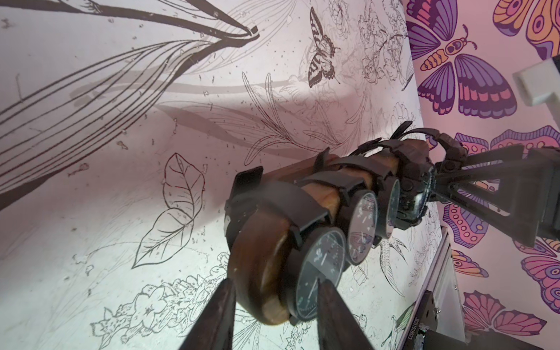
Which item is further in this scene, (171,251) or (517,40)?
(517,40)

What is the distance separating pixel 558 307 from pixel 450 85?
496 mm

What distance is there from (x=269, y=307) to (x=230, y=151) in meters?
0.116

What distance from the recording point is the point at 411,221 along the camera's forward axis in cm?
20.1

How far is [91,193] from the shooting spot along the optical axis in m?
0.129

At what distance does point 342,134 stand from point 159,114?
22.0 cm

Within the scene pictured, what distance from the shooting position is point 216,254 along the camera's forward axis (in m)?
0.181

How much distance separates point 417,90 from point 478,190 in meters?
0.405

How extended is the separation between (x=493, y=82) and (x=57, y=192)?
26.35 inches

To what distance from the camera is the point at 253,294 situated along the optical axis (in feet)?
0.326

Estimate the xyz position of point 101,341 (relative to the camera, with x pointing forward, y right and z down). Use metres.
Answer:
(0.133, -0.092, 0.080)

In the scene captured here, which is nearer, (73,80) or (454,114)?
(73,80)

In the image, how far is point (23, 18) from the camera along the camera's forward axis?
11.0cm

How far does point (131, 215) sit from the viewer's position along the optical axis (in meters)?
0.143

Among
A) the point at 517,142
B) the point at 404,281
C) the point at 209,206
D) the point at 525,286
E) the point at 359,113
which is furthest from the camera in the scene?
the point at 525,286

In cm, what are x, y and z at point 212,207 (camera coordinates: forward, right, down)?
(17.9, -4.9, 2.1)

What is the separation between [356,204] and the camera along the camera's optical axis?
0.429 ft

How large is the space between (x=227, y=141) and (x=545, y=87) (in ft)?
0.850

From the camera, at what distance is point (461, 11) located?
1.559 ft

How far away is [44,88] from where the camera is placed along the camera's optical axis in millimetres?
116

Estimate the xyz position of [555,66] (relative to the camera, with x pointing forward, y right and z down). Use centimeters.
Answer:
(18.9, 21.9, -8.1)

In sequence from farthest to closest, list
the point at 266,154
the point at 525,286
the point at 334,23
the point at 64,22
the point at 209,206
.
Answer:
the point at 525,286 > the point at 334,23 > the point at 266,154 > the point at 209,206 > the point at 64,22

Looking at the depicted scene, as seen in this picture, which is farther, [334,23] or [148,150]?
[334,23]
